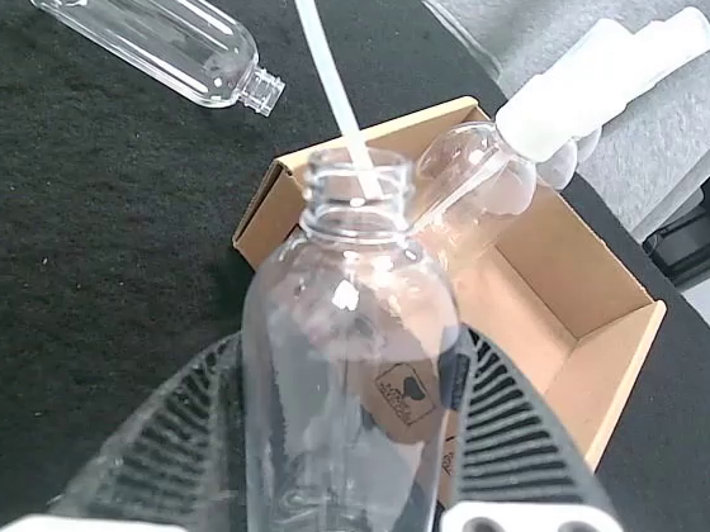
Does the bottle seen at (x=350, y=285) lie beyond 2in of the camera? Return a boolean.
true
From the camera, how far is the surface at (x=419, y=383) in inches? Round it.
roughly 5in
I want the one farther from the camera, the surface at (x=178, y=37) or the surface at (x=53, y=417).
the surface at (x=178, y=37)
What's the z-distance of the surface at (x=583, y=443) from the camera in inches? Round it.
roughly 8in
